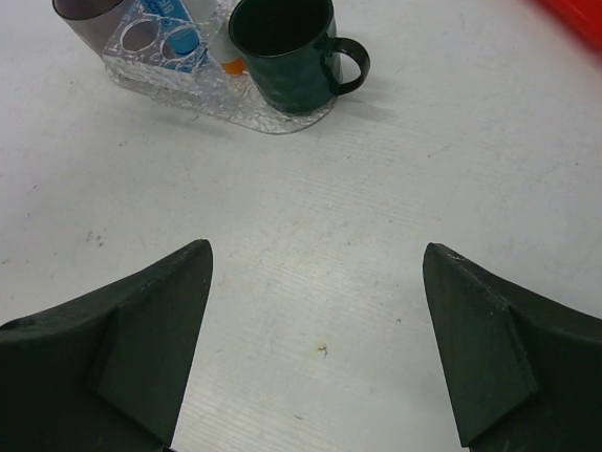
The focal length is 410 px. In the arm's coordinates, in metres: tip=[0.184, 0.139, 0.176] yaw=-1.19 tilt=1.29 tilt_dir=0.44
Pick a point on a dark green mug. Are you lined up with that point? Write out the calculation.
Dark green mug: pixel (282, 24)
Where the gripper would land if it went straight down: (362, 320)
Offset right in the image ≈ -0.061 m
Offset up in the image ≈ 0.262 m
Image right, in the arm's axes = (cos(yaw), sin(yaw)) = (cos(-1.19), sin(-1.19)) = (0.372, -0.928)
Image up, in the arm's axes = (-sin(yaw), cos(yaw)) = (0.928, 0.372)
Move = offset right · image right + offset up · image up = -0.061 · (0.372, -0.928) + 0.262 · (0.928, 0.372) = (0.220, 0.154) m
Target = tip + move = (0.184, 0.139) + (0.220, 0.154) = (0.404, 0.293) m
Length of the move = √(0.220² + 0.154²) = 0.269 m
Lined up (within 0.02 m)? 0.269 ≥ 0.02, so no
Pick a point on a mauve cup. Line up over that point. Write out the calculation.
Mauve cup: pixel (91, 0)
Where the gripper would land if it went straight down: (362, 320)
Offset right in the image ≈ -0.271 m
Offset up in the image ≈ 0.325 m
Image right, in the arm's axes = (cos(yaw), sin(yaw)) = (cos(-1.19), sin(-1.19)) = (0.372, -0.928)
Image up, in the arm's axes = (-sin(yaw), cos(yaw)) = (0.928, 0.372)
Move = offset right · image right + offset up · image up = -0.271 · (0.372, -0.928) + 0.325 · (0.928, 0.372) = (0.201, 0.372) m
Target = tip + move = (0.184, 0.139) + (0.201, 0.372) = (0.385, 0.511) m
Length of the move = √(0.201² + 0.372²) = 0.423 m
Lined up already (within 0.02 m)? 0.423 ≥ 0.02, so no
